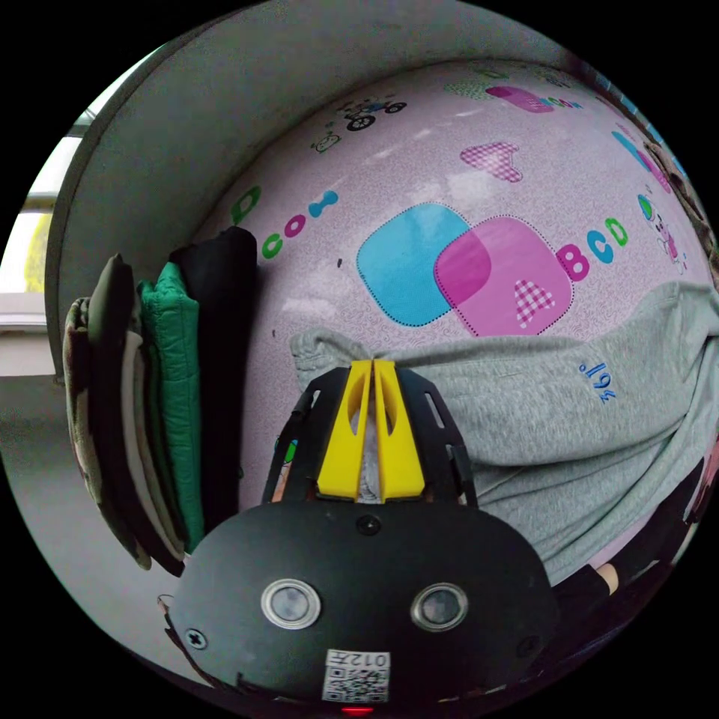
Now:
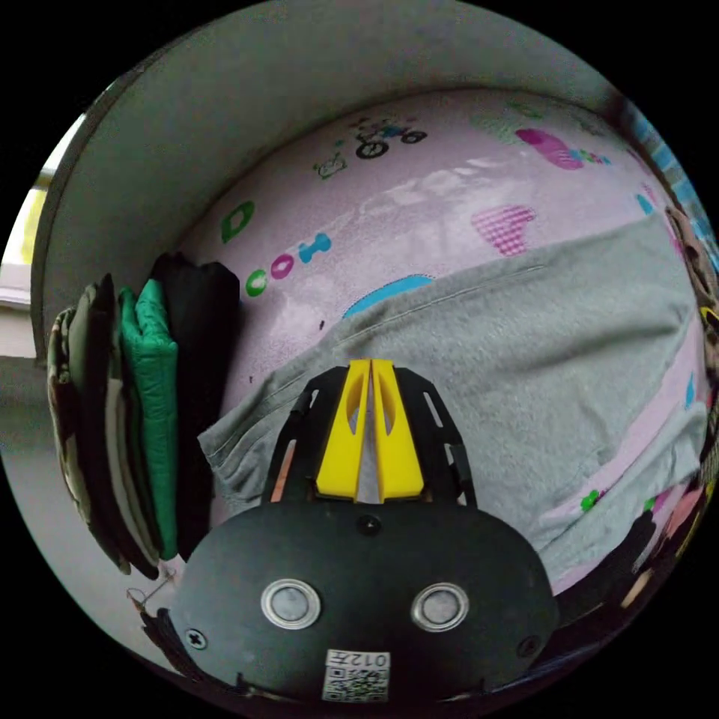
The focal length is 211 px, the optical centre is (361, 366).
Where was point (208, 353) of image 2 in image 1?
[230, 310]
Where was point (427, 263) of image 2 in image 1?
[428, 193]
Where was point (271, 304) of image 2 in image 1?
[288, 259]
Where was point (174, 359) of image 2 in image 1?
[195, 315]
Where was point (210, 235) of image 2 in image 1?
[222, 222]
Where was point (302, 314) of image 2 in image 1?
[319, 259]
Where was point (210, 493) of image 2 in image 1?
[238, 473]
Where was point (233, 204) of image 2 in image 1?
[239, 193]
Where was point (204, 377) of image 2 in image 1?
[226, 334]
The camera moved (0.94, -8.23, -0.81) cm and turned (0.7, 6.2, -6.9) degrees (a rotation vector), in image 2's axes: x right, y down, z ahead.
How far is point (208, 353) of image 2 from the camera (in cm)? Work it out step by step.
Same point in image 1: (230, 310)
Lens distortion: too large to triangulate
Depth by eye: about 24.6 cm
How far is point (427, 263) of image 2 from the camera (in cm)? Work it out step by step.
Same point in image 1: (428, 193)
Lens distortion: too large to triangulate
Depth by eye: about 22.6 cm
